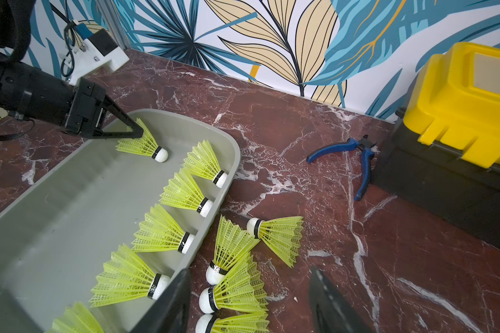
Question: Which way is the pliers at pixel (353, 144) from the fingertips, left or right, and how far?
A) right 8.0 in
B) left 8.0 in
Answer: A

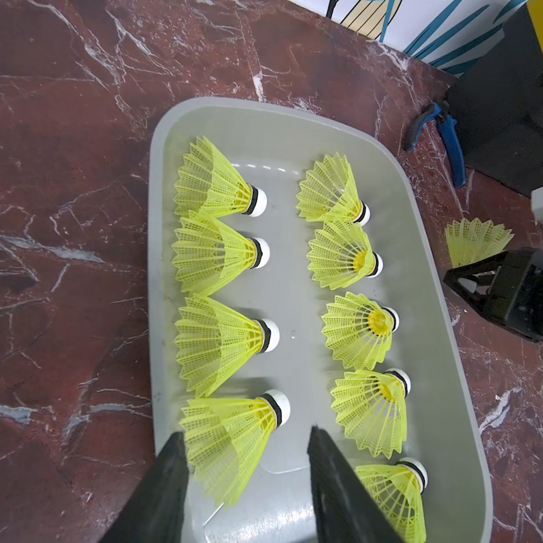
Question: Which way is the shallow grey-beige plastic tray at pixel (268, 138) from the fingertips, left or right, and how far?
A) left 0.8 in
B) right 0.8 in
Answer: B

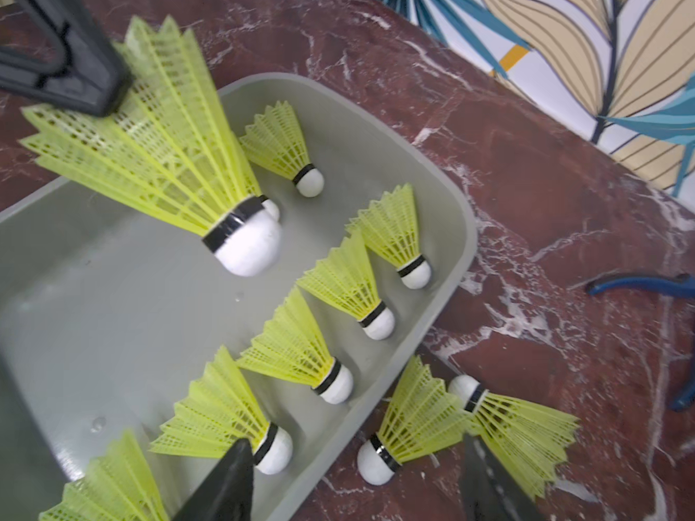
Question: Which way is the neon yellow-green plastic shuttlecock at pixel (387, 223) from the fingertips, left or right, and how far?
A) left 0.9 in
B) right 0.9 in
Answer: B

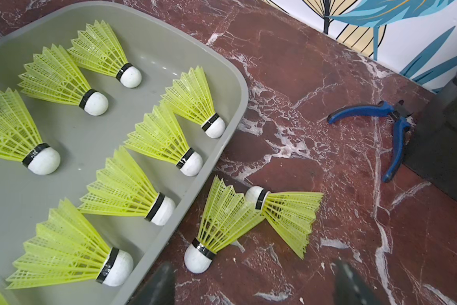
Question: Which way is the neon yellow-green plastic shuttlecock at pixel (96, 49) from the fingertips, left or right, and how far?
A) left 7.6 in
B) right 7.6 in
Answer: A

